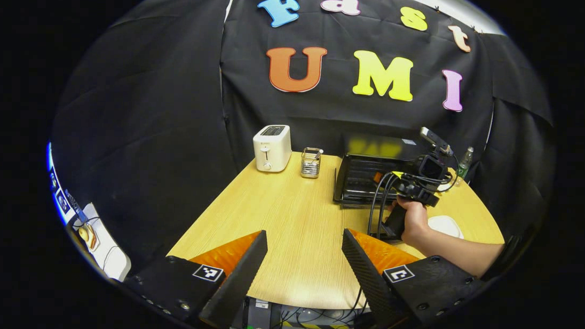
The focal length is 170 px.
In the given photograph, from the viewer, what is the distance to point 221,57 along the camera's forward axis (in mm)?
667

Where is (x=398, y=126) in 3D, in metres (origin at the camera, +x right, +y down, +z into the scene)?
(0.557, -0.229, 0.757)

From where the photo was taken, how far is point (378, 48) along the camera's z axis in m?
0.600

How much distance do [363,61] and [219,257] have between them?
3.166 ft

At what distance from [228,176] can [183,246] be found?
692 millimetres

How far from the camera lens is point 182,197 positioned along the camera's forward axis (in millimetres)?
705

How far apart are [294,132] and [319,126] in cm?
13.7

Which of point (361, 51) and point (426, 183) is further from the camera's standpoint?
point (361, 51)

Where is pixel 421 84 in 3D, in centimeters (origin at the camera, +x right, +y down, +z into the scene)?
(68.2, -49.4, 61.9)

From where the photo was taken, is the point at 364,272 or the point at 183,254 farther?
the point at 183,254

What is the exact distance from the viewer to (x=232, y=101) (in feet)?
2.709

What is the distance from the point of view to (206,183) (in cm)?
84.2

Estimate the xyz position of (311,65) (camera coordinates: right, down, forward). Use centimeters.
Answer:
(8.5, -56.5, 72.2)

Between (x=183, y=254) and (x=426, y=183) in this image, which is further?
(x=183, y=254)

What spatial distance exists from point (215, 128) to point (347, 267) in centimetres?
87.6

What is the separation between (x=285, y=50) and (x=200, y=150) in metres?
0.714

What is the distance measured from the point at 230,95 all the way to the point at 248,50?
0.977 feet

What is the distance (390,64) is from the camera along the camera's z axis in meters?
0.627

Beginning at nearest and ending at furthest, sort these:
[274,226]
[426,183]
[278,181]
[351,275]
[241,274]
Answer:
[241,274] < [426,183] < [351,275] < [274,226] < [278,181]

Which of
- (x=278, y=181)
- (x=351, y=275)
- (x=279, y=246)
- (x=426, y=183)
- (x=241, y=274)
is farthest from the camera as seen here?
(x=278, y=181)

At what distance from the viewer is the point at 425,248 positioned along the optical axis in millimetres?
181

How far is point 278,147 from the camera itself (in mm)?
619

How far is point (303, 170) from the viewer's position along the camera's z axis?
646mm
